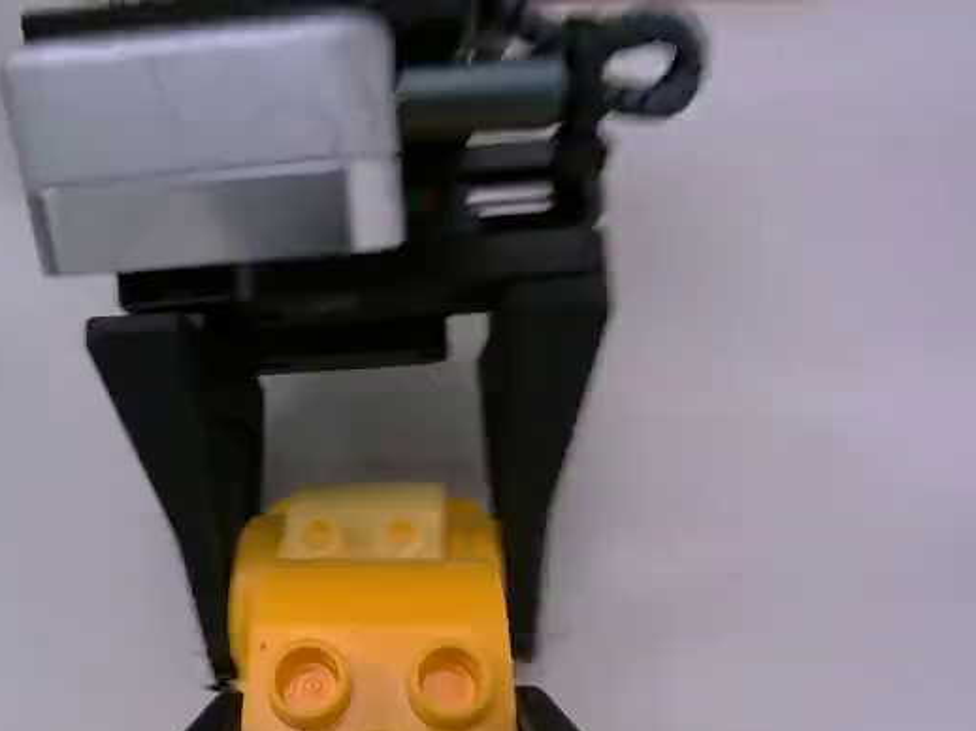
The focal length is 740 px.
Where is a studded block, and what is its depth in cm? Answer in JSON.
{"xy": [377, 716], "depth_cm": 8.5}
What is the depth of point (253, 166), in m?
0.08
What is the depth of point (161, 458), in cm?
14.0
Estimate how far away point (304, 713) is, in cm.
8.2
